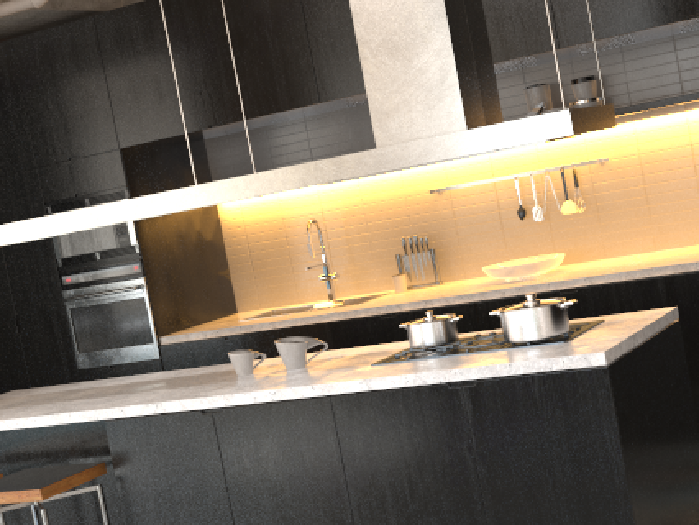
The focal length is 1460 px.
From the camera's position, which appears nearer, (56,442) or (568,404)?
(568,404)

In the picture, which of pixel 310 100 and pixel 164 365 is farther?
pixel 164 365

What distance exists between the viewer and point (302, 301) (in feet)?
32.3

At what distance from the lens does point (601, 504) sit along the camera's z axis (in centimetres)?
511

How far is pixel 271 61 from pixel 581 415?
13.4ft

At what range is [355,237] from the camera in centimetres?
962

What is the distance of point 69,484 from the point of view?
236 inches

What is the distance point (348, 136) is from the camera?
954 cm

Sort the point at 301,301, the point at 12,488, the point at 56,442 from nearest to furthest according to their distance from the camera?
the point at 12,488 → the point at 56,442 → the point at 301,301

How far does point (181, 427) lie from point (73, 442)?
907mm

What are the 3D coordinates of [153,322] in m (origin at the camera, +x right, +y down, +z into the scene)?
(-1.25, 0.38, 9.20)

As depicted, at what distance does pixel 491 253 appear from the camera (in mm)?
9207

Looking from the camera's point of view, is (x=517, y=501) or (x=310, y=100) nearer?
(x=517, y=501)

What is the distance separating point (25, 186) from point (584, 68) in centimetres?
366

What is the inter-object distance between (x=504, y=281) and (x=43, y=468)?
3.31 meters

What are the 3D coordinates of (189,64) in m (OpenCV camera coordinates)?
(-0.97, -1.20, 8.83)

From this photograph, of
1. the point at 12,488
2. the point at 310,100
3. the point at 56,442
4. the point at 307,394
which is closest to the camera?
the point at 307,394

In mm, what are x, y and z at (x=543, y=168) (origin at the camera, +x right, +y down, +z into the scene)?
(1182, -573, 8991)

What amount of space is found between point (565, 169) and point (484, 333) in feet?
9.71

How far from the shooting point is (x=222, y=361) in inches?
354

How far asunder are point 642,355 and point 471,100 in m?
1.14

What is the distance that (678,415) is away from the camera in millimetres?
5724

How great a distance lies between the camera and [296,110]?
28.7 ft
